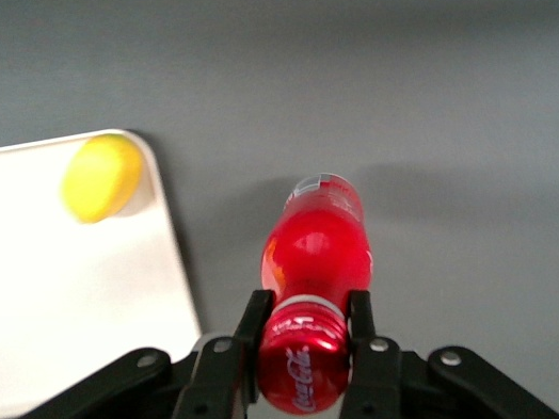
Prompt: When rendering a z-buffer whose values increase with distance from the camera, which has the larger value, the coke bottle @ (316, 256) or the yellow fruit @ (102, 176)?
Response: the yellow fruit

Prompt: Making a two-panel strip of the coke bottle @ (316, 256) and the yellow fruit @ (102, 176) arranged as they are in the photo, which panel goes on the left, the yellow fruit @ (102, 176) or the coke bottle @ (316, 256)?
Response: the yellow fruit

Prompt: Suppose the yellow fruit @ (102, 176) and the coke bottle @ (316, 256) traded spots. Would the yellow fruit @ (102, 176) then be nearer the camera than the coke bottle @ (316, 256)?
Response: yes

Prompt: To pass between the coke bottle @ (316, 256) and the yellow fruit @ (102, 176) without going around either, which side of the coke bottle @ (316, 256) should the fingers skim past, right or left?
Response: left

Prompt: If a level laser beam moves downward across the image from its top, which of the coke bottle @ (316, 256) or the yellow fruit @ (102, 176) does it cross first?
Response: the yellow fruit

